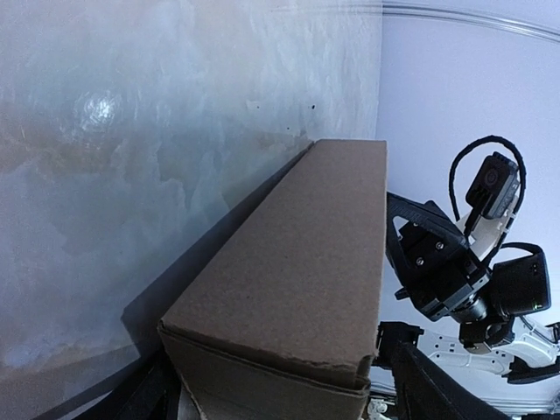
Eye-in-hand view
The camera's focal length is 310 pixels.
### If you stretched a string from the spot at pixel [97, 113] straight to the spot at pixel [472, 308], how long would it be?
Measured in 3D, the distance from the spot at pixel [97, 113] to the spot at pixel [472, 308] is 349 millimeters.

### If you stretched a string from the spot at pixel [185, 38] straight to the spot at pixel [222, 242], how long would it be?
Measured in 3D, the distance from the spot at pixel [185, 38] to the spot at pixel [222, 242] is 77 millimeters.

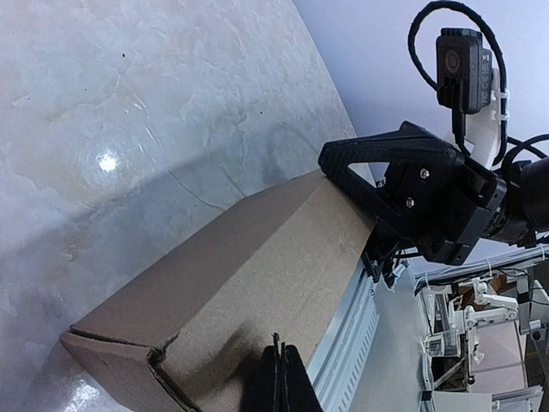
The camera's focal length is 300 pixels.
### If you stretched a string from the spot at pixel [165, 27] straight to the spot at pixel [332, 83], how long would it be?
Measured in 3D, the distance from the spot at pixel [165, 27] to the spot at pixel [332, 83] is 418 millimeters.

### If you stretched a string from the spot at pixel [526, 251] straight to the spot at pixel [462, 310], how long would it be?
Measured in 3D, the distance from the spot at pixel [526, 251] to the spot at pixel [462, 310] is 733 millimeters.

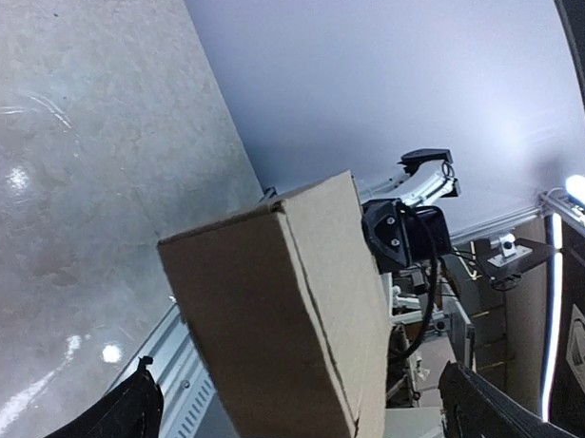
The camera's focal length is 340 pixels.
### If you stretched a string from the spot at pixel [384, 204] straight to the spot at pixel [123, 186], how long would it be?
Measured in 3D, the distance from the spot at pixel [384, 204] to the spot at pixel [123, 186] is 301 millimeters.

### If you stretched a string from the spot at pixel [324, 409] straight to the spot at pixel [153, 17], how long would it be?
Measured in 3D, the distance from the spot at pixel [324, 409] to the spot at pixel [153, 17] is 680 millimeters.

